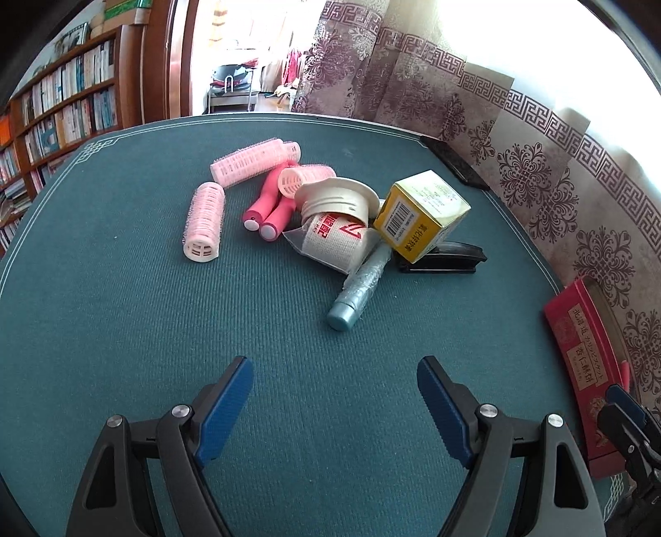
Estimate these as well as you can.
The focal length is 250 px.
Q1. Please give distance of the pink hair roller at pixel (203, 228) from the blue-grey tube at pixel (347, 308). Give it in metres. A rough figure will do.
A1. Estimated: 0.11 meters.

Q2. For this image, determine the depth of the bent pink foam roller at pixel (246, 162). Give it in metres. A rough figure will do.
A2. I'd say 0.20 meters.

Q3. Using depth, how far is the bent pink foam roller at pixel (246, 162) from the yellow box at pixel (421, 209)? Give it in metres. A rough figure will do.
A3. It's about 0.16 meters.

Q4. depth from camera for the blue-grey tube
Give it in metres. A rough figure will do.
A4. I'd say 0.16 meters.

Q5. Depth reading at the pink hair roller at pixel (203, 228)? Give it in metres. A rough figure will do.
A5. Roughly 0.16 meters from the viewpoint.

